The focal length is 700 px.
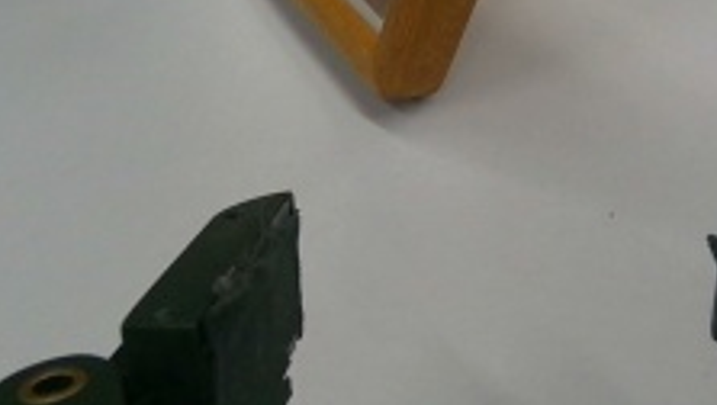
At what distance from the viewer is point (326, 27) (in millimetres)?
221

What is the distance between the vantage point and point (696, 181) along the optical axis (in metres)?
0.183

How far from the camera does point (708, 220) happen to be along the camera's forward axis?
175mm

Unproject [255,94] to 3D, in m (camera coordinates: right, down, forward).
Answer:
(-0.031, -0.034, 0.226)

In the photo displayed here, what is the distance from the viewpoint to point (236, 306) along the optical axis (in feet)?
0.253

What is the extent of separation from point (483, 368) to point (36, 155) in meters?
0.148

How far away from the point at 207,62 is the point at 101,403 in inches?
7.31

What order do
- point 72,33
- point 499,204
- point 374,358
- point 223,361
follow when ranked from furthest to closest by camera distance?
point 72,33 > point 499,204 > point 374,358 > point 223,361

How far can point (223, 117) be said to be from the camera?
222 mm

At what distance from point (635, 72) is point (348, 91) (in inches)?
3.56

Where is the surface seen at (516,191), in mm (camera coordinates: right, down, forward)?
(44, -3, 189)

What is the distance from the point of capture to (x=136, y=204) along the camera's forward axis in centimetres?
20.5

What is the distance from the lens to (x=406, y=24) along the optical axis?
0.193 metres

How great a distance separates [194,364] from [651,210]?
14.4cm

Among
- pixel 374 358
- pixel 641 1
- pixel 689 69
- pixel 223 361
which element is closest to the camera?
pixel 223 361

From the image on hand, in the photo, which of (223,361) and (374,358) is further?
(374,358)

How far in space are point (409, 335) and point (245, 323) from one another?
0.093 meters

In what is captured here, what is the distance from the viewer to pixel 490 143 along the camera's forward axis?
201 mm

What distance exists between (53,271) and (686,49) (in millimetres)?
199

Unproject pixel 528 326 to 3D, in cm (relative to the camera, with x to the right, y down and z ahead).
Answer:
(4.1, 3.0, 16.4)

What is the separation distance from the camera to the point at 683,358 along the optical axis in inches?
6.04

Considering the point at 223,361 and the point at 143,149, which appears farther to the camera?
the point at 143,149
